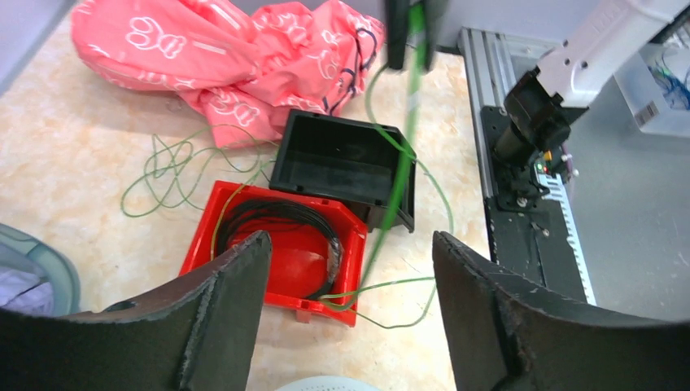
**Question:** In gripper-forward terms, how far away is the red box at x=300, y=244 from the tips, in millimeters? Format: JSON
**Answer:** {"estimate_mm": 155}

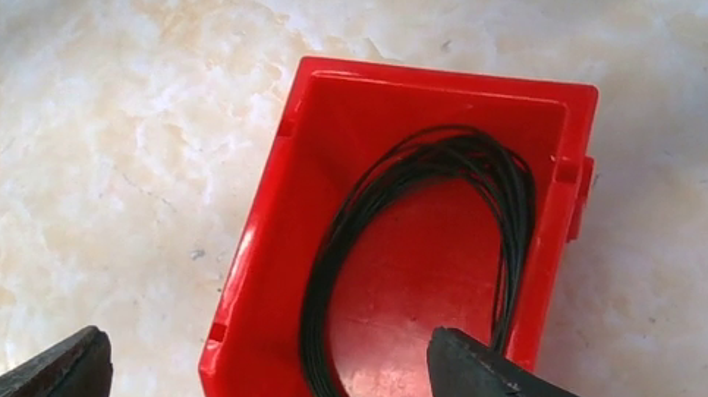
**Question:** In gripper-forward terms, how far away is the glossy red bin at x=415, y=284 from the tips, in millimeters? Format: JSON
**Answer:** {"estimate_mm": 105}

